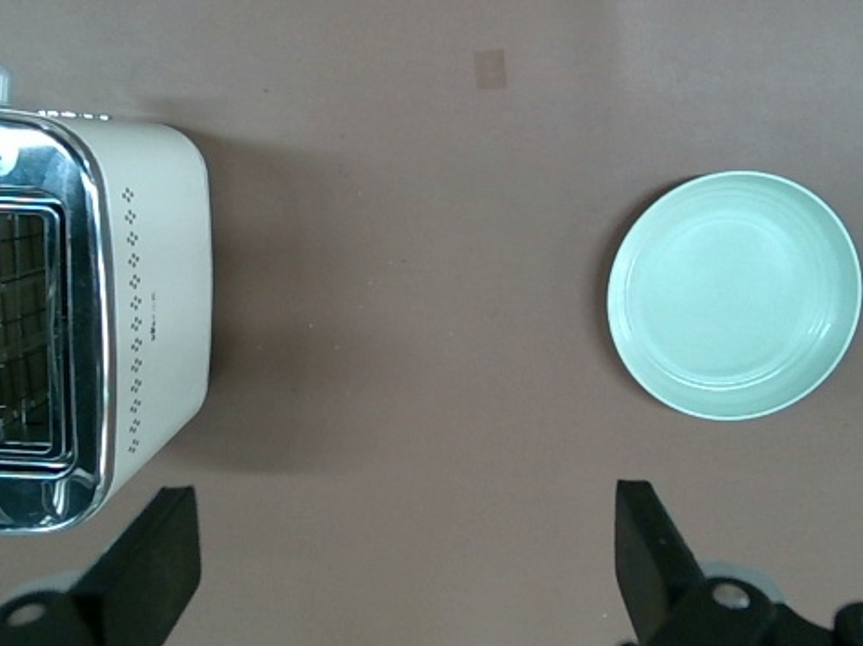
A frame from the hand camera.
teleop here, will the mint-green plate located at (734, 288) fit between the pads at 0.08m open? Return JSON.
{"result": false}
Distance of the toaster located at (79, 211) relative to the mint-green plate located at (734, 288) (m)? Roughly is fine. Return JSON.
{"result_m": 0.47}
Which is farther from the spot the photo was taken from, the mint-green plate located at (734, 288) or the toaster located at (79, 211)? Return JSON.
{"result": "mint-green plate"}
